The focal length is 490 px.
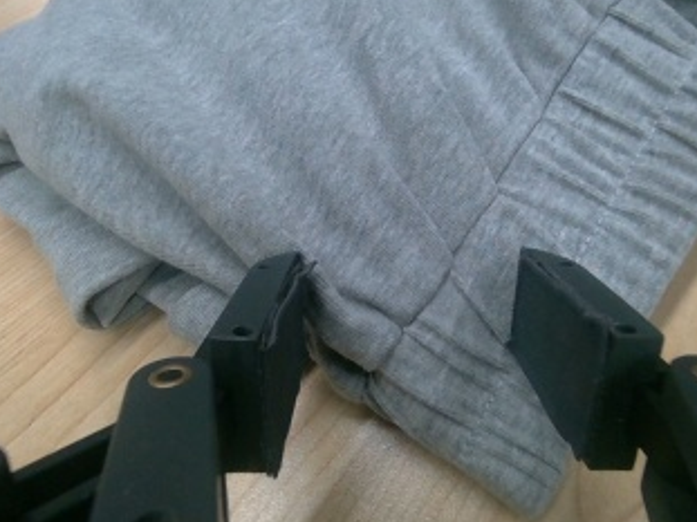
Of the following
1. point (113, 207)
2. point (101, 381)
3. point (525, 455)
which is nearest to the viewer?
point (525, 455)

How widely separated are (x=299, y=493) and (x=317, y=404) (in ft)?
0.07

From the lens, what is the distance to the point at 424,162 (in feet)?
0.35

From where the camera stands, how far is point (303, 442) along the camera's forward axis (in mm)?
115

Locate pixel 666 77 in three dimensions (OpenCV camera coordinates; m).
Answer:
(0.079, -0.046, 0.119)

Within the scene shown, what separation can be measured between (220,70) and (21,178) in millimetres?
76

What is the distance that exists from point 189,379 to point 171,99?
7.5cm

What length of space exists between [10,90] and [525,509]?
0.15 meters

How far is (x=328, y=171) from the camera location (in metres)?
0.10

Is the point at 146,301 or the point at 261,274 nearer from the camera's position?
the point at 261,274

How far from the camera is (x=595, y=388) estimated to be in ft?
0.23

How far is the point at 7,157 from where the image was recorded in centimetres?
15.0

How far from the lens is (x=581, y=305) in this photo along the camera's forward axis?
0.07 m

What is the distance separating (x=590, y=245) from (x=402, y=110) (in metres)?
0.05

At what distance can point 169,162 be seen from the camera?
10.1 cm

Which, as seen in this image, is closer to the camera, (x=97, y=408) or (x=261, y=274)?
(x=261, y=274)

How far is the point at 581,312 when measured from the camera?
0.07m

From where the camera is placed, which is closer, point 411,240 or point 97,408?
point 411,240

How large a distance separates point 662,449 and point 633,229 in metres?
0.06

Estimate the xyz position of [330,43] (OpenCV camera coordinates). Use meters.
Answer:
(-0.004, -0.055, 0.122)

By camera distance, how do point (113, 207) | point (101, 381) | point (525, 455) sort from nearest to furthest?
point (525, 455)
point (113, 207)
point (101, 381)

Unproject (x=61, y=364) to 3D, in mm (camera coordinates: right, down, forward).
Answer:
(-78, 28, 133)

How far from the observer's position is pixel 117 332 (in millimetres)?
134
